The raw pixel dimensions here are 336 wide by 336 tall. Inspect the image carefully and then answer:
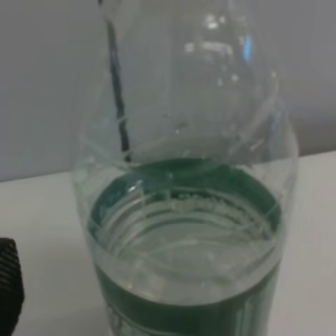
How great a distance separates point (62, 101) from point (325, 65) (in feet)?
0.608

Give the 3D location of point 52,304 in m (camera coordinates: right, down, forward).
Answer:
(-0.063, 0.074, 0.233)

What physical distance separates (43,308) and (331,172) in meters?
0.215

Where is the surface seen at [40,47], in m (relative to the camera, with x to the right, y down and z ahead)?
(-0.079, -0.074, 0.262)

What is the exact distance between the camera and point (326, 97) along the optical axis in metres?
0.326

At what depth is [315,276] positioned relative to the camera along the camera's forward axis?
0.786ft

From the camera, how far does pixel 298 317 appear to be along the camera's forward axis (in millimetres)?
220

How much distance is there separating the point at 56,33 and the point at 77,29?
1.3cm

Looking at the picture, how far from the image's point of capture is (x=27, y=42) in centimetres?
25.8

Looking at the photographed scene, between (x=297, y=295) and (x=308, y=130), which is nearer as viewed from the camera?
(x=297, y=295)

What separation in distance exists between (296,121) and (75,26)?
18.4 centimetres

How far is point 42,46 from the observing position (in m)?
0.262

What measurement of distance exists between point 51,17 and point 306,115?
20.2 cm

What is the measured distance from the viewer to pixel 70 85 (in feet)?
0.934

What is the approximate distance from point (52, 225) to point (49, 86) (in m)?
0.093

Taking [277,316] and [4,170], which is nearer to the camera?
[277,316]

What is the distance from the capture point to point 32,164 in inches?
12.49

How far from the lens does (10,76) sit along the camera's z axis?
0.269 metres

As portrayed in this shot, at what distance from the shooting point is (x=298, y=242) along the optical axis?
0.260 meters

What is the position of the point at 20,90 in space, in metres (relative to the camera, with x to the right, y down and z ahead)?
(-0.097, -0.051, 0.278)
